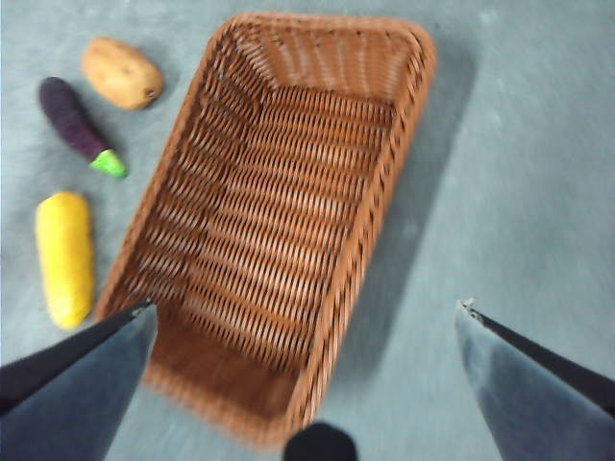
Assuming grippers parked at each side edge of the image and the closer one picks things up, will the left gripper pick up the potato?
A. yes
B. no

A

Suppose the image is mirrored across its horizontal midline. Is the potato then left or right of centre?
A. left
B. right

A

